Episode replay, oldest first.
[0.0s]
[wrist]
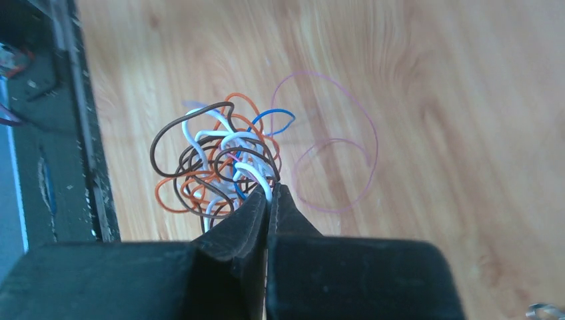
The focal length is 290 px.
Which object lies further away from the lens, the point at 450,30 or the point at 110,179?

the point at 110,179

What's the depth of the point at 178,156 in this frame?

32.0 centimetres

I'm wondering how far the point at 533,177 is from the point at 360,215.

13.0 centimetres

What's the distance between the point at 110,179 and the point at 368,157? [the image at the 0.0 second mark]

30.5 centimetres

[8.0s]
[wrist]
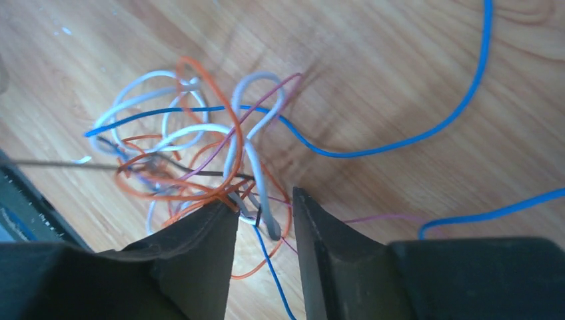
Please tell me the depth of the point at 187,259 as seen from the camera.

6.5 centimetres

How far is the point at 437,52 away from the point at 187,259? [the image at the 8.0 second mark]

10.4 centimetres

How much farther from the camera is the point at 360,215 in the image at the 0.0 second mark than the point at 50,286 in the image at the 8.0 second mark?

22.1 centimetres

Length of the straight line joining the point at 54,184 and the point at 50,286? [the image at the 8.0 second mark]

33.1 centimetres

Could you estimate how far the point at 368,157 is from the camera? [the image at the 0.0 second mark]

25.3 centimetres

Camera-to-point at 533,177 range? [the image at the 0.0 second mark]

21.2 centimetres

